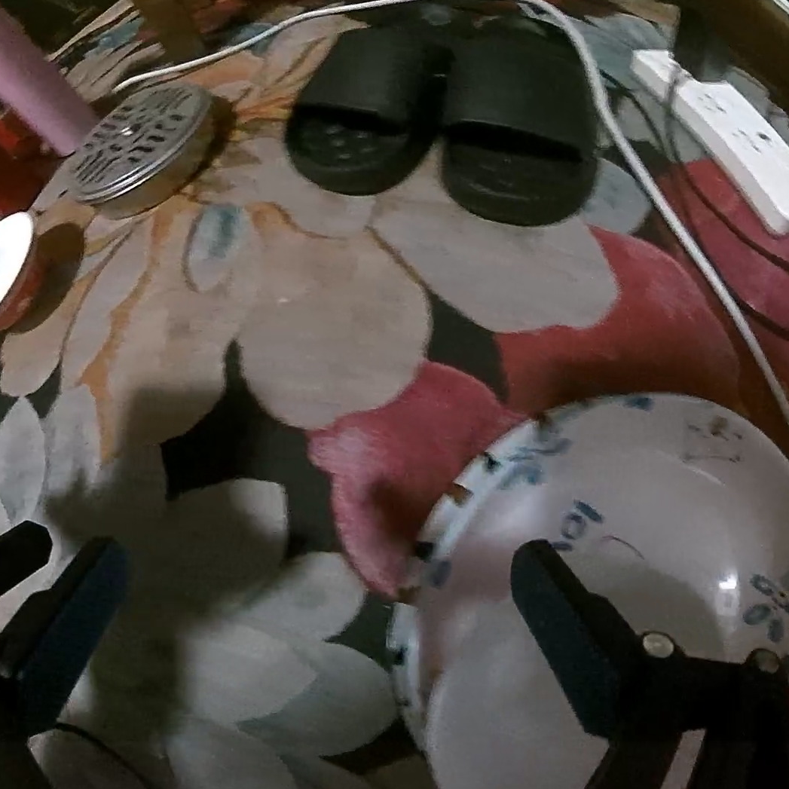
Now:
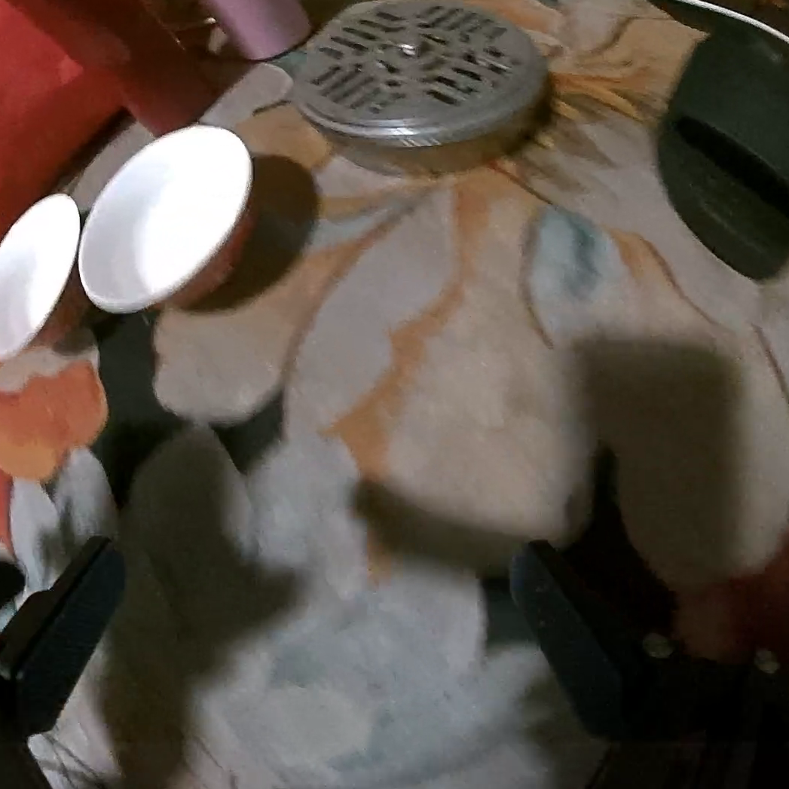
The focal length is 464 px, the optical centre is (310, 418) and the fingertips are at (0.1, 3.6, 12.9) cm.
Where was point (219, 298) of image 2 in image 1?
[31, 319]
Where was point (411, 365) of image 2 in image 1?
[120, 328]
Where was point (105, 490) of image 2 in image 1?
out of view
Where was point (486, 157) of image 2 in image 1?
[176, 188]
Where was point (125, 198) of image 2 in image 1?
out of view
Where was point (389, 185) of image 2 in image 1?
[121, 224]
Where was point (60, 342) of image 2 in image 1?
out of view
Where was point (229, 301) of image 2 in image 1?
[39, 320]
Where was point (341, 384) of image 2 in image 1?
[87, 351]
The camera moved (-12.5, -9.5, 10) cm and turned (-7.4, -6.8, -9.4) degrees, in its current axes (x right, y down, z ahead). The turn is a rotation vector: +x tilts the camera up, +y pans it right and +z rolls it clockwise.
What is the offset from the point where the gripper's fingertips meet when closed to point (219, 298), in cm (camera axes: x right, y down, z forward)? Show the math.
Match in image 1: (31, 319)
Lens distortion: too large to triangulate
Depth: about 24.5 cm
Right of the camera: about -5.0 cm
Down from the camera: about -6.6 cm
Offset = (right, down, depth) - fingertips = (-5.0, -6.6, 24.5) - (0.1, 3.6, 12.9) = (-5.1, -10.2, 11.6) cm
If I closed now, would that point be between the fingertips? no
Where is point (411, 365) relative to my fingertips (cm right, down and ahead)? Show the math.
Match in image 1: (120, 328)
Lens distortion: too large to triangulate
Depth: about 20.0 cm
Right of the camera = (x - centre x) * depth / focal length = (411 - 310) * 20.0 / 464 = 4.4 cm
Down from the camera = (y - centre y) * depth / focal length = (365 - 418) * 20.0 / 464 = -2.3 cm
Offset = (right, down, depth) - fingertips = (4.4, -2.3, 20.0) - (0.1, 3.6, 12.9) = (4.3, -5.9, 7.1) cm
If I closed now, would that point be between the fingertips? no
